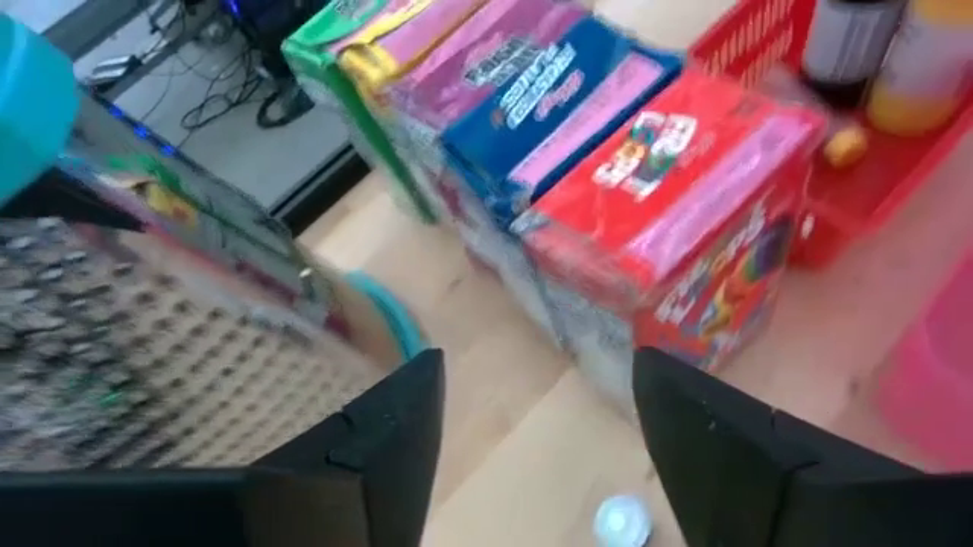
(1) From the fingertips, how would one move along the gripper's axes to arrive at the red box at column 684, row 199? In metres, please. Round it.
Solution: Right by 0.04m; up by 0.03m; forward by 0.02m.
(2) Which direction, left or right, aligns the end effector with the grater at column 139, row 350?
Solution: Left.
(3) What depth does the camera see the grater at column 139, row 350 at? In metres, please. Round it.
Solution: 0.15m.
